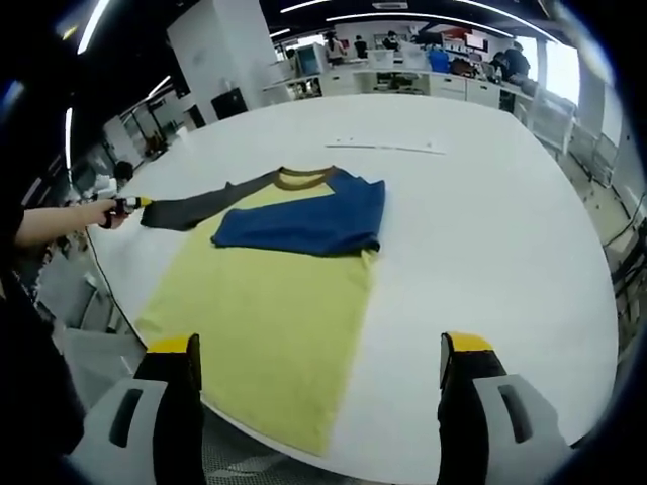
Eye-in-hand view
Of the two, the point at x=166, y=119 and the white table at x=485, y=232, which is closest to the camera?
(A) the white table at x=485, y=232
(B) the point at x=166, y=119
(A)
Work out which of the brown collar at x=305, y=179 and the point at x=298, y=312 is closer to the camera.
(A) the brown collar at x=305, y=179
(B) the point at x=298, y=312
(B)
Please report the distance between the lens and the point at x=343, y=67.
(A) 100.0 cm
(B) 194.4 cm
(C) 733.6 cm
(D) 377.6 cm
(B)
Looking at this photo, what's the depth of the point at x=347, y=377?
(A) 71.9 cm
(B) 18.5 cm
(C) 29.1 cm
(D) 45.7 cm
(B)
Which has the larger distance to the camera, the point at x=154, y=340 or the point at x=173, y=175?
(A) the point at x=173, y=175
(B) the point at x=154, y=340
(A)
